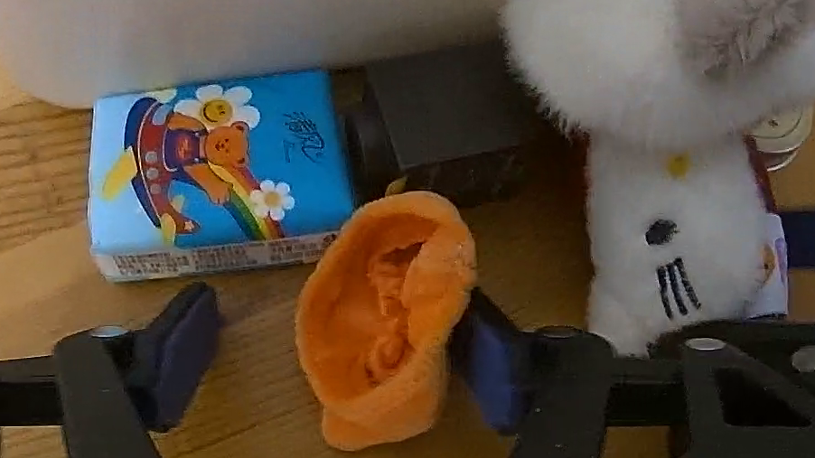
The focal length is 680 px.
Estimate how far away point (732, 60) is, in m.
0.112
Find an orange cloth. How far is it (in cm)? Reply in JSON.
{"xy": [384, 296], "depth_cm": 13.4}
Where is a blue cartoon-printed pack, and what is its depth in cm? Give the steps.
Position in the image: (229, 173)
Endpoints: (89, 190), (345, 162)
Size in the image = √((345 - 89)² + (190 - 162)²) = 258 px
Physical size ≈ 6.3 cm
Depth = focal length × physical size / size in the image = 680 × 6.3 / 258 = 16.6 cm
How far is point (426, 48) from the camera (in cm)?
18.5
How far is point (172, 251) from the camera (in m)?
0.156
